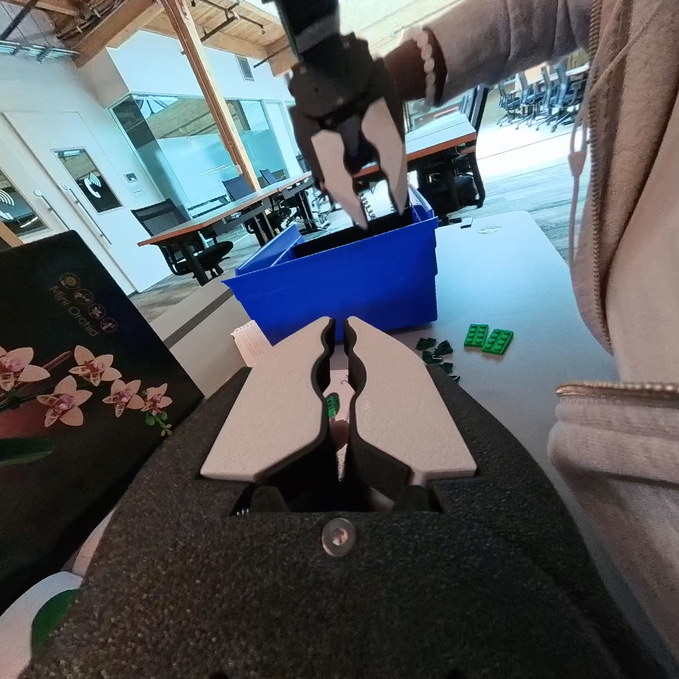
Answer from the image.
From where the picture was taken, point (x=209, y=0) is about 4.024 metres away.
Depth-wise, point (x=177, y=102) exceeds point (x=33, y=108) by 1.067 metres.
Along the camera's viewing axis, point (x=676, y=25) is 0.118 metres out.
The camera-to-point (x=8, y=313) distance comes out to 0.185 metres.
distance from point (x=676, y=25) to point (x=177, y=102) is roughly 6.455 metres
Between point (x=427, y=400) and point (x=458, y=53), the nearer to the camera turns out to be point (x=427, y=400).
